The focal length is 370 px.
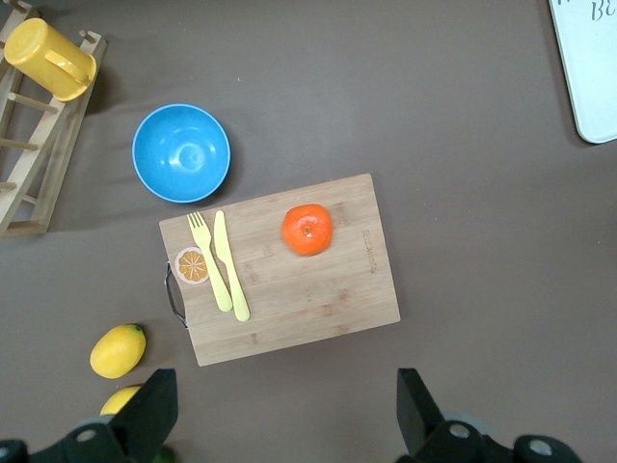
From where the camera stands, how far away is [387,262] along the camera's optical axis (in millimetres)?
581

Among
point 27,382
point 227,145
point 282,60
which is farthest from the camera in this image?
point 27,382

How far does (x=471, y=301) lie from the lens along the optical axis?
0.600m

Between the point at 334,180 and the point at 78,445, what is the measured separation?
0.498 m

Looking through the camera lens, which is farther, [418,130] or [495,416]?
[495,416]

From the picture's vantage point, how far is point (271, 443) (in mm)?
616

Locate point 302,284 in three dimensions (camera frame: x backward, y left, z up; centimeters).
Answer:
(-58.0, 1.5, -7.5)

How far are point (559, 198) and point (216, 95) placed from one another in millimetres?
559

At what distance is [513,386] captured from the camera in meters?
0.616

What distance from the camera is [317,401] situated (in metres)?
0.611

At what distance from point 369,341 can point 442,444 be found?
1.709 ft

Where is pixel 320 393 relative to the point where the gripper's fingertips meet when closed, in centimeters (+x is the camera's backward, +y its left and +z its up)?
(-44.5, -2.5, -19.5)

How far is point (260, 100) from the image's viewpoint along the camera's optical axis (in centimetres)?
56.3

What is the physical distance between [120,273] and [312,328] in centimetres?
31.3

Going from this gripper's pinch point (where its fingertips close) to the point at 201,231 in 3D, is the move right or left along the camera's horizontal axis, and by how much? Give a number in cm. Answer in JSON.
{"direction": "left", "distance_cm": 15.6}

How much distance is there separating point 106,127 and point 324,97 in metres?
0.333

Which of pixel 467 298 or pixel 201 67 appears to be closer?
pixel 201 67

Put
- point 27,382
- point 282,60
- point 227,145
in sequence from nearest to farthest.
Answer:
point 227,145 < point 282,60 < point 27,382

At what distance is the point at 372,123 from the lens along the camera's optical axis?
570 mm

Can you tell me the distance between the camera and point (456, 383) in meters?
0.613

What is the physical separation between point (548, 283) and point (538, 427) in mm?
248

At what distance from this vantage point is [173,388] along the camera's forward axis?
0.146 meters

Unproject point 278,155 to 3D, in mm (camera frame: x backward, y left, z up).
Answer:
(-572, 51, 122)

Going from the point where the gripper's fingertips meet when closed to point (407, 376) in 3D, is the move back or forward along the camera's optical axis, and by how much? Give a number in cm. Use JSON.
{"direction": "back", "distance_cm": 2.5}

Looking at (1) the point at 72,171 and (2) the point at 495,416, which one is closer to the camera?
(1) the point at 72,171

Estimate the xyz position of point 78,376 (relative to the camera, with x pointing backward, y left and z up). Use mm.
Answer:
(-597, 376, -227)

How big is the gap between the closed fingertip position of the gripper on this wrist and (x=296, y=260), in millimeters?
413
